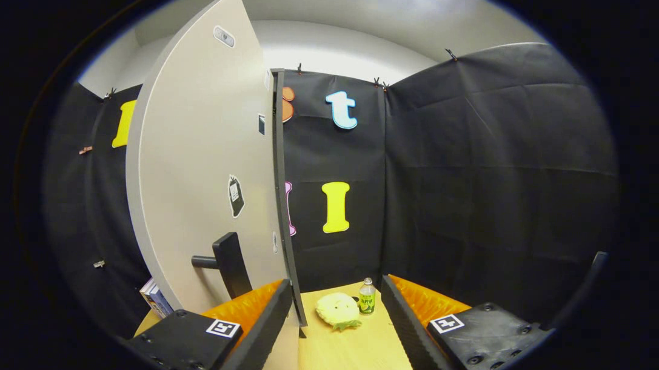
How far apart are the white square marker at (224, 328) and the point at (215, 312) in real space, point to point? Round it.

approximately 1 inch

